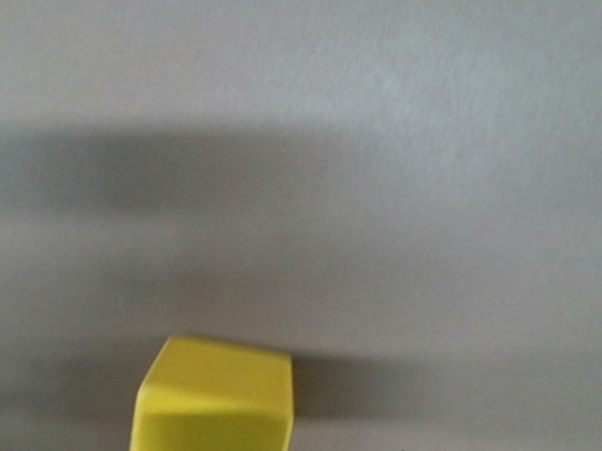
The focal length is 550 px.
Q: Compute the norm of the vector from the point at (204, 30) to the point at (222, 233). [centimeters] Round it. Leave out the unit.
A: 7
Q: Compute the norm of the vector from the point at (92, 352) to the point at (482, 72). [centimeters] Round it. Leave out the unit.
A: 18
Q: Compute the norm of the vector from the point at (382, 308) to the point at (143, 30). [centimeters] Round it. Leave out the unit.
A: 14
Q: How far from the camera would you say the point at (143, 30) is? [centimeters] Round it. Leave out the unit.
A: 19
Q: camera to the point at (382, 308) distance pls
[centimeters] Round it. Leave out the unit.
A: 21
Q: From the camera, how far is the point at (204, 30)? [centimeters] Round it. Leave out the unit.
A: 20
